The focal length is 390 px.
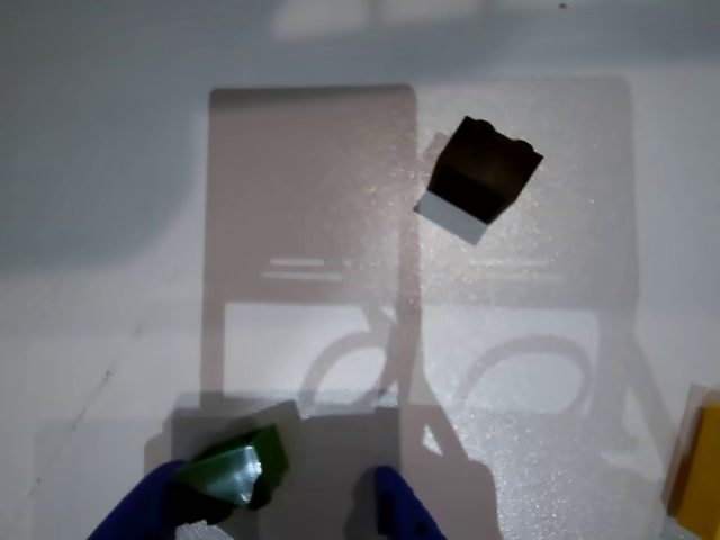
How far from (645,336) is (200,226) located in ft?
0.442

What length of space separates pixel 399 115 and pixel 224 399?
0.338ft

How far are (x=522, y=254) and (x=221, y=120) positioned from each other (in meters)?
0.103

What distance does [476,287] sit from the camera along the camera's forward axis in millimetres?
116

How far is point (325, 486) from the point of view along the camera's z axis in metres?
0.116

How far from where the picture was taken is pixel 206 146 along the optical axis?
0.127 m

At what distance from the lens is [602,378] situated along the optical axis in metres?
0.110

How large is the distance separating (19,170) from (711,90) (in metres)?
0.219

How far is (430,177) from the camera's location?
119mm

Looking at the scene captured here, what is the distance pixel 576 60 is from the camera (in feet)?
0.375

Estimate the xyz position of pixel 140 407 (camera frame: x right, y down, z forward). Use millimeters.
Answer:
(-68, 42, 123)

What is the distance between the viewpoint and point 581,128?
114 millimetres

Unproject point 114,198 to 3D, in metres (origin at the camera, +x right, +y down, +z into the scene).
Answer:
(-0.079, -0.025, 0.127)

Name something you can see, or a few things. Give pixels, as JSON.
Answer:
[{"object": "tiny dark green lego brick", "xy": [236, 474]}, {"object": "small black lego brick", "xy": [480, 171]}]

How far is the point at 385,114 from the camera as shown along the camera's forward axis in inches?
4.79
